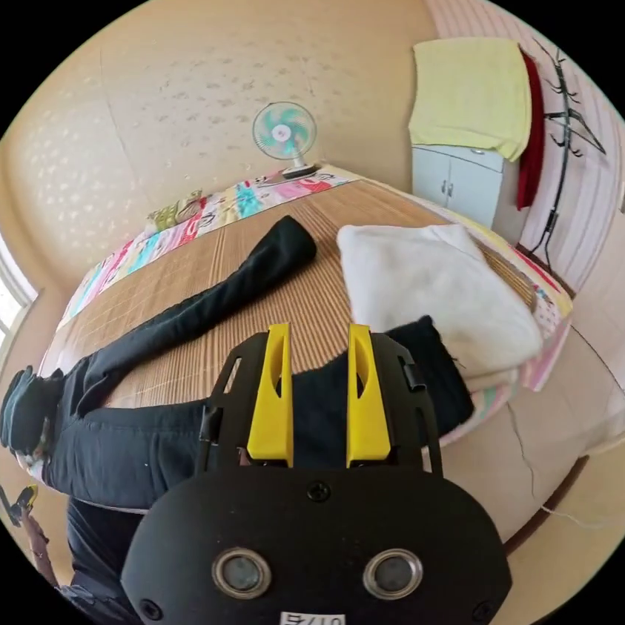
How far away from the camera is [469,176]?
3.459ft

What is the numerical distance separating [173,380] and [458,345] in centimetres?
50.9

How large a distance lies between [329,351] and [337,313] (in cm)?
8.4

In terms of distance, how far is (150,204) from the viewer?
1253 mm

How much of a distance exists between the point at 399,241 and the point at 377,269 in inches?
4.06

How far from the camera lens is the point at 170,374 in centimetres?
37.7

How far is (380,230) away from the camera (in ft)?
1.34

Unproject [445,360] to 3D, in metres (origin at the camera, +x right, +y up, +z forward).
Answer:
(0.153, -0.053, 0.203)

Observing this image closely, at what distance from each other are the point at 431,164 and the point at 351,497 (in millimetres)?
2131

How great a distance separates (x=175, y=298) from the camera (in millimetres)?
574

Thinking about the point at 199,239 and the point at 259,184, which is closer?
the point at 199,239

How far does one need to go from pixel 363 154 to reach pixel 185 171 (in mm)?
1439

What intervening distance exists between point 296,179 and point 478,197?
128.8 cm

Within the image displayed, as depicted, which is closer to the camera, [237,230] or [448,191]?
[237,230]

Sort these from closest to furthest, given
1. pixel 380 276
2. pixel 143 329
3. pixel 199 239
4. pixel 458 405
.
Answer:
1. pixel 458 405
2. pixel 380 276
3. pixel 143 329
4. pixel 199 239

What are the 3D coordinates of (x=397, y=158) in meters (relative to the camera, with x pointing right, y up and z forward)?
(0.760, 1.447, 1.533)

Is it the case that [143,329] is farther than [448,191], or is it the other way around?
[448,191]

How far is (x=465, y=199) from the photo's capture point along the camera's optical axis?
1209 mm

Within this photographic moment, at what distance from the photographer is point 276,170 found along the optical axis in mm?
1431

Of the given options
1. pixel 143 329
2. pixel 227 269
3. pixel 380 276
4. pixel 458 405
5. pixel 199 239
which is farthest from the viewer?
pixel 199 239

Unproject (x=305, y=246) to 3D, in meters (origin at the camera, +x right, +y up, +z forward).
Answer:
(-0.019, 0.161, 0.493)

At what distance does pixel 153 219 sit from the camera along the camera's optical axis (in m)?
1.20

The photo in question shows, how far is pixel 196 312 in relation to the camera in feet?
1.36
